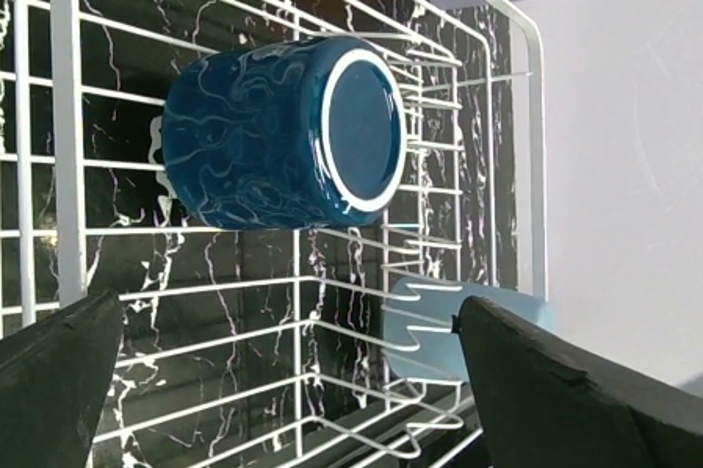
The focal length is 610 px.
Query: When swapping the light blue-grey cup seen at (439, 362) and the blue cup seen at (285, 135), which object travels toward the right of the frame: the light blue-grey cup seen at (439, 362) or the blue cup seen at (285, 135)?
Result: the blue cup
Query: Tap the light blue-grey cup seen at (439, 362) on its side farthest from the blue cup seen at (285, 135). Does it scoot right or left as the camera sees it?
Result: left
